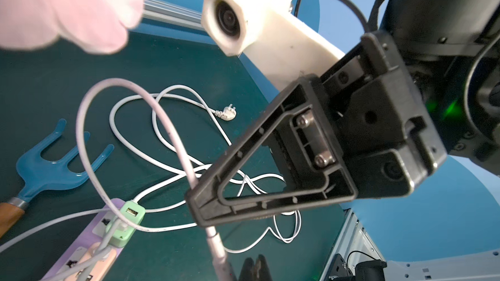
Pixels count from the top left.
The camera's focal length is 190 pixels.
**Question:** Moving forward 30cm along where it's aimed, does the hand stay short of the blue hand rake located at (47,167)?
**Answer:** no

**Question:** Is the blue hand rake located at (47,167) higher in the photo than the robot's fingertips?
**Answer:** Yes.

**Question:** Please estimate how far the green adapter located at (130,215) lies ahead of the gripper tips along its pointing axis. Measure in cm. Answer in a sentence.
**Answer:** Depth-wise, along the approach, the green adapter located at (130,215) lies in front of the fingers by 10.9cm.

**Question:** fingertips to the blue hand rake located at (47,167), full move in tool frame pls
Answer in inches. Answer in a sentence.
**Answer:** The TCP reaches the blue hand rake located at (47,167) after a tool-frame translation of 10.7in to the left, 1.5in down and 5.9in forward.

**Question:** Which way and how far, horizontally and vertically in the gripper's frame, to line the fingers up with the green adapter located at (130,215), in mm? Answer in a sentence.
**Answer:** In the gripper frame, pointing the fingers straight at the green adapter located at (130,215) calls for a shift of 150mm to the left and 77mm down.

